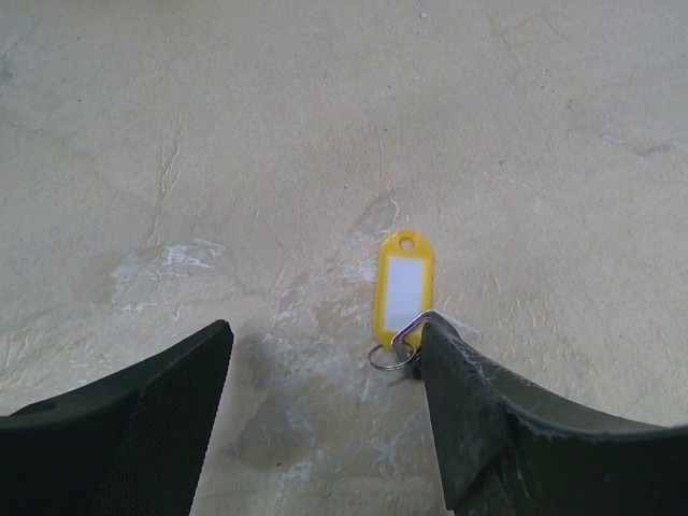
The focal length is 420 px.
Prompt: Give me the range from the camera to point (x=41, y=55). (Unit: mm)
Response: ~201 millimetres.

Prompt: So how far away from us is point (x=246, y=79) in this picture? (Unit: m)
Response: ~0.197 metres.

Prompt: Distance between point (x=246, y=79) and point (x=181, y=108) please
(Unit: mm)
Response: ~33 millimetres.

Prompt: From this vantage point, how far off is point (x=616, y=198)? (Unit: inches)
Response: ~7.1 inches.

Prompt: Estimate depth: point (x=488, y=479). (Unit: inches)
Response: ~3.1 inches.

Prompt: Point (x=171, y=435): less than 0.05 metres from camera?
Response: Nope.

